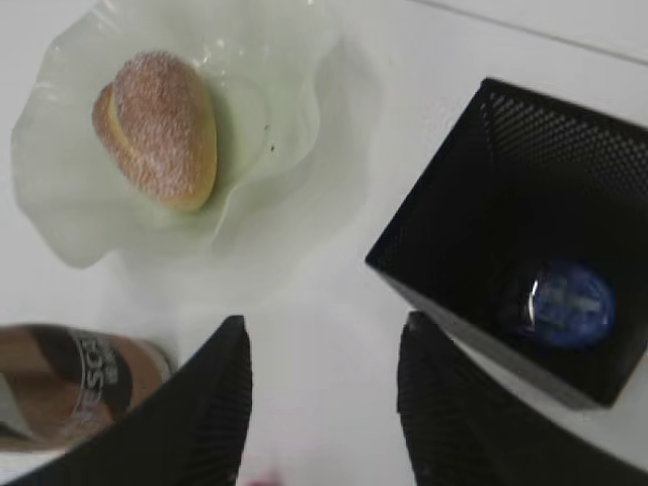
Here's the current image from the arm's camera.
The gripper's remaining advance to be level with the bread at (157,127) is 0.175 m.
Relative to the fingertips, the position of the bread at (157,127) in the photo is higher.
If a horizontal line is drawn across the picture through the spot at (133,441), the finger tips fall above it.
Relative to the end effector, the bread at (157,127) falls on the left.
